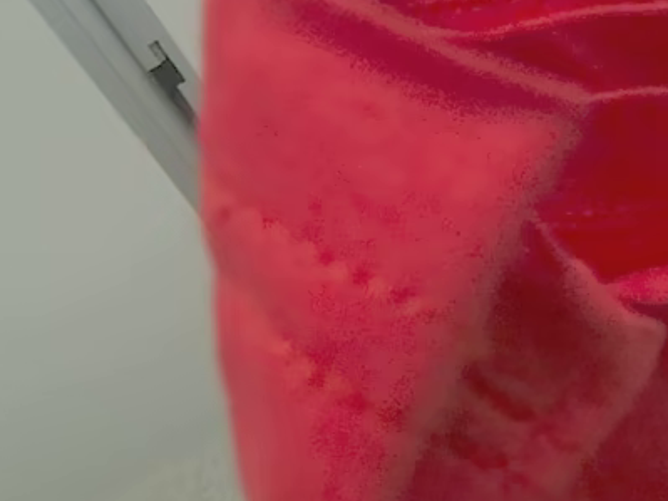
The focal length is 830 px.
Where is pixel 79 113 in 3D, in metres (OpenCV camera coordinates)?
(-0.191, -0.103, 0.631)

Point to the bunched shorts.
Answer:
(561, 156)

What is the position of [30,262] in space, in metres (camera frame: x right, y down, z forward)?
(-0.246, 0.010, 0.682)

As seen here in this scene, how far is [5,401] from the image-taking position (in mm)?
740

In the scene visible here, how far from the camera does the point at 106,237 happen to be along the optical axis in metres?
0.67

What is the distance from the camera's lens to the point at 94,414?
0.75 meters

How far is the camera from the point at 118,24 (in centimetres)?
60.7

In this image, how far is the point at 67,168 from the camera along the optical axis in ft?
2.13

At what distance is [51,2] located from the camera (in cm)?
59.6

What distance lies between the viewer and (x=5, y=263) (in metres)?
0.68

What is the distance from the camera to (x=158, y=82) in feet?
2.05
